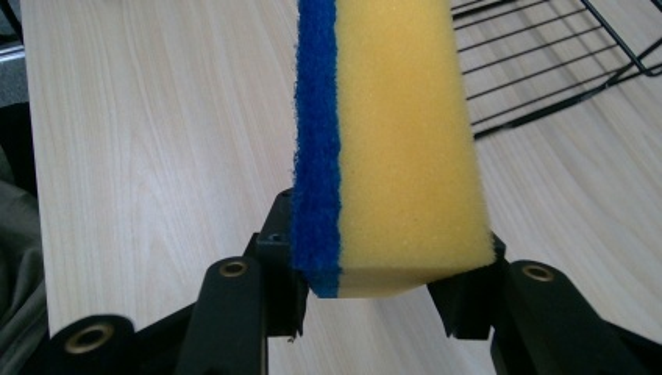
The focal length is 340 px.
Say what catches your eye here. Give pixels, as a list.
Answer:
- black wire rack [545, 71]

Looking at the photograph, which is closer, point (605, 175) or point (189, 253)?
point (189, 253)

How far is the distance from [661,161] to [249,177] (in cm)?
30.0

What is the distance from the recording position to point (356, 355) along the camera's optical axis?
202 millimetres

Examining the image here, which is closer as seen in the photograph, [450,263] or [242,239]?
[450,263]

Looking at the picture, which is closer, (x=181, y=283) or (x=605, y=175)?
(x=181, y=283)

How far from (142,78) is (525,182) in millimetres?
301

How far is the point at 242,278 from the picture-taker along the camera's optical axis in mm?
67

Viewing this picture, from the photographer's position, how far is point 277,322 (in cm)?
7.7

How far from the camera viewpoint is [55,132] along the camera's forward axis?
25.1 cm

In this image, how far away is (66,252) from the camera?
220 millimetres

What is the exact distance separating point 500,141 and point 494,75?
6.0 cm

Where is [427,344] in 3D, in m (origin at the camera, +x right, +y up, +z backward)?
(0.058, -0.095, -0.204)

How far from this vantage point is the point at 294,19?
288 millimetres

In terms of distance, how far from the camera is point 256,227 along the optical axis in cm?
22.8

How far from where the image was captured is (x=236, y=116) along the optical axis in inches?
10.10

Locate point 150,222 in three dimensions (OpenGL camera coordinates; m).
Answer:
(-0.121, -0.024, -0.228)

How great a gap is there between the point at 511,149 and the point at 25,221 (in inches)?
16.40
